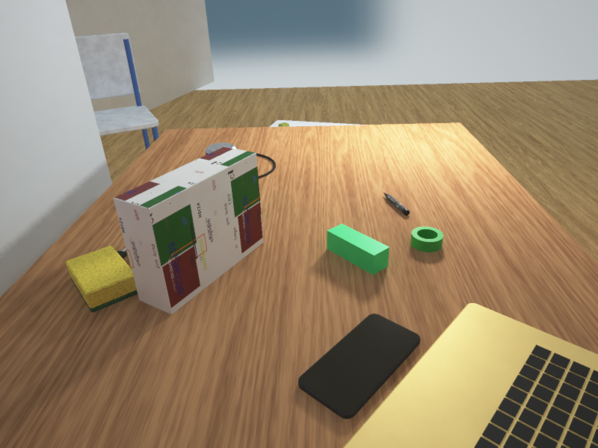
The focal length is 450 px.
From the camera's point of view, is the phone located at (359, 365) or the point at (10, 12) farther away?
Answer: the point at (10, 12)
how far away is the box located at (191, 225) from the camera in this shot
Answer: approximately 58.4 cm
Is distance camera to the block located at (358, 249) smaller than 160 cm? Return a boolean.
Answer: true
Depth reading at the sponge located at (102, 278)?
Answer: approximately 61.3 cm
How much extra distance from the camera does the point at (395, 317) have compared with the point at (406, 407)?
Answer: approximately 13.3 cm
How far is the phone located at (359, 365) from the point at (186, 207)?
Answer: approximately 28.3 cm
